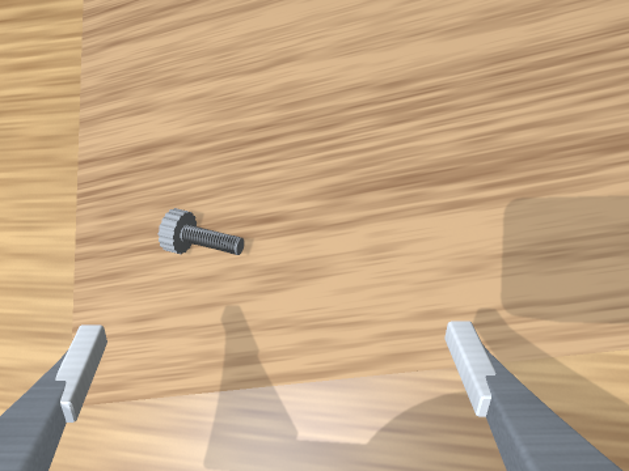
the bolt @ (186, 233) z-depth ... 22.0 cm.
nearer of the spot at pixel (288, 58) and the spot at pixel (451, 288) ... The spot at pixel (451, 288).
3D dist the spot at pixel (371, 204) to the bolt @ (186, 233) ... 7.9 cm.
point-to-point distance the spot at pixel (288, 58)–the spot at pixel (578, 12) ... 12.4 cm.
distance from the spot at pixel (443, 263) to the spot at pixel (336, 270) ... 4.2 cm.
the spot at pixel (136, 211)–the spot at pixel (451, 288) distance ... 14.6 cm.
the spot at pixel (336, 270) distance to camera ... 21.4 cm.
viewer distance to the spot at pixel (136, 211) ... 24.4 cm.
